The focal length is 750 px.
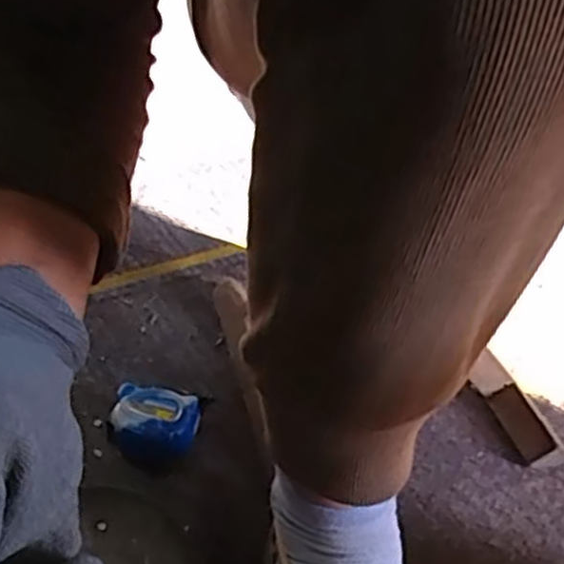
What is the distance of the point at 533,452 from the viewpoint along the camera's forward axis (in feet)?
2.076

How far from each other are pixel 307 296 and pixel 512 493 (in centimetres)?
42.4

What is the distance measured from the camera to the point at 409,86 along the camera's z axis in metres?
0.198

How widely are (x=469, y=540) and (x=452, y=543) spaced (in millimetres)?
13

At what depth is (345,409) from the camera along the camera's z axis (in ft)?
0.996

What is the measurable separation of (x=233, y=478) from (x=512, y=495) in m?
0.220

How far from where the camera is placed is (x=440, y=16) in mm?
189

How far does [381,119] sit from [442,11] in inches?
1.16

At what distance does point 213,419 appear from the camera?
64.1 cm

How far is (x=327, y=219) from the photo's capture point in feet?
0.773

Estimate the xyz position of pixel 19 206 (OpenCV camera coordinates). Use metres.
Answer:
(-0.109, -0.031, 0.301)

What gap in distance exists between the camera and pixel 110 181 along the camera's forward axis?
35.1cm

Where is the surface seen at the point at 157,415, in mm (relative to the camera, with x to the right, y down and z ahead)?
(-102, 109, 590)

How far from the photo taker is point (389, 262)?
0.782 ft

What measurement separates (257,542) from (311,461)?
224 mm

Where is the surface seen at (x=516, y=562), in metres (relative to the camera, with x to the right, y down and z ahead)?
(0.169, 0.207, 0.556)

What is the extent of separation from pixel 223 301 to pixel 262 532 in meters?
0.271

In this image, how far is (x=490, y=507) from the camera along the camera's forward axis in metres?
0.595
